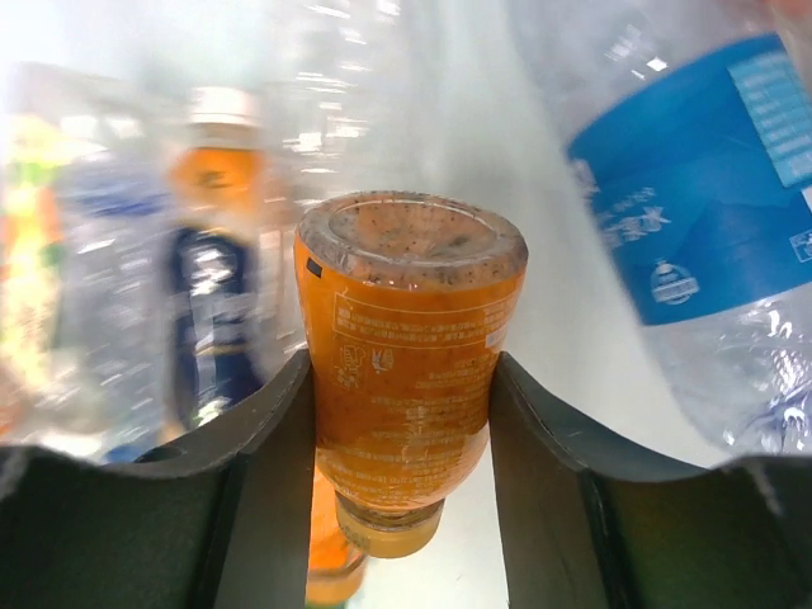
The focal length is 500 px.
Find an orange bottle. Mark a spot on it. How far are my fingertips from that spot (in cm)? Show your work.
Where the fingertips would meet: at (407, 364), depth: about 14.9 cm
Orange bottle: at (410, 278), depth: about 10.4 cm
Ahead = object depth - fingertip depth = 10.4 - 14.9 = -4.5 cm
Right of the fingertips: about 0.1 cm
Down from the fingertips: about -2.3 cm
Total distance = sqrt(ahead^2 + right^2 + down^2) = sqrt((-4.5)^2 + 0.1^2 + (-2.3)^2) = 5.1 cm
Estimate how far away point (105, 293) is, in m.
0.195
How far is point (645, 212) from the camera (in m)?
0.136
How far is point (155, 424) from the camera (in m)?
0.252
